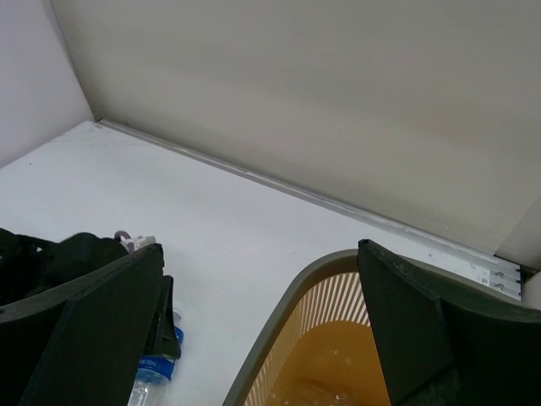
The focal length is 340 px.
Of the spot at column 509, row 342 and the spot at column 363, row 122, the more distant from the viewpoint is the spot at column 363, row 122.
Taking depth into account, the spot at column 261, row 279 and the spot at column 363, row 122 are 357 mm apart.
The spot at column 383, row 243 sits 685 mm from the camera.
